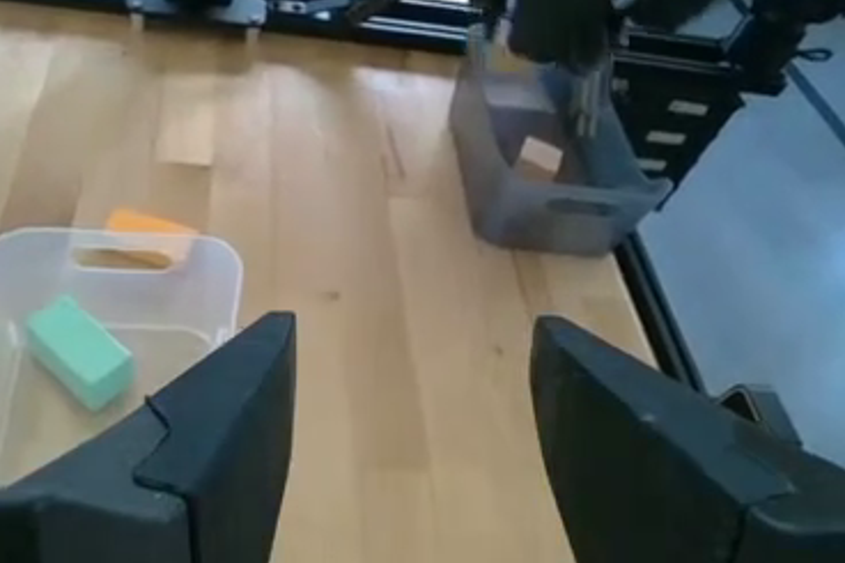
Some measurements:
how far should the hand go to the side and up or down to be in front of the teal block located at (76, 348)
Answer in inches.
Just 6.5in to the left and 6.3in down.
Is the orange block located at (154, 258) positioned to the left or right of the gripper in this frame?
From what I can see, left.
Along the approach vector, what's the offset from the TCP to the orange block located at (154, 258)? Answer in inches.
12.7in along the approach axis.
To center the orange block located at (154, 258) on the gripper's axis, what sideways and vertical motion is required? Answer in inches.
Move the gripper 5.0in to the left and 4.8in down.
